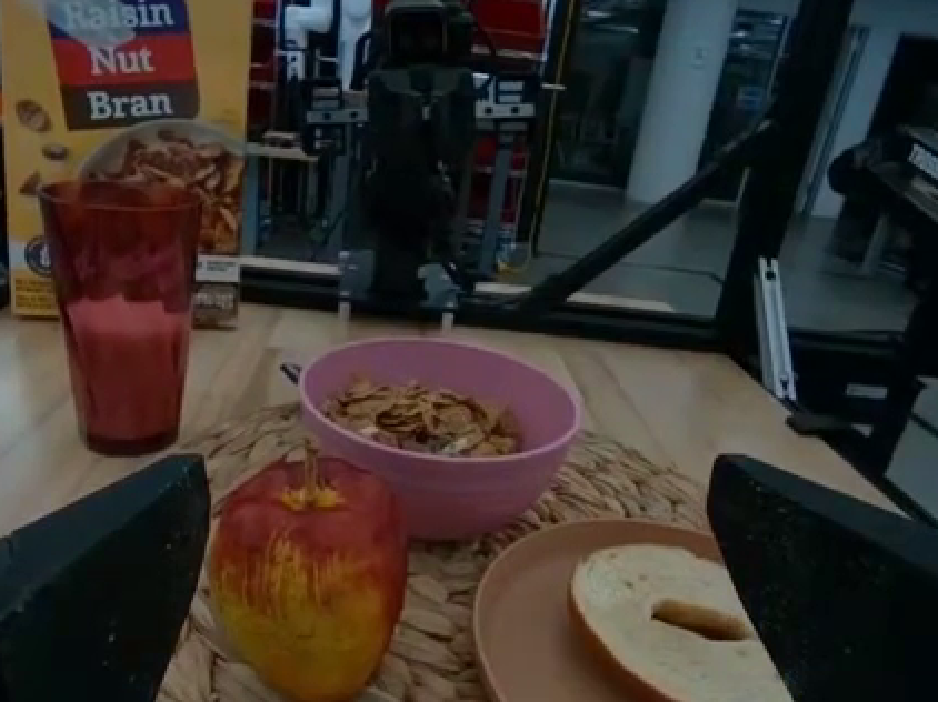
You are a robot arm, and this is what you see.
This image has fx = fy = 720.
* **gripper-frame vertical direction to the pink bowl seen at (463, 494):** down
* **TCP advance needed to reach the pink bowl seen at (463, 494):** 19.6 centimetres
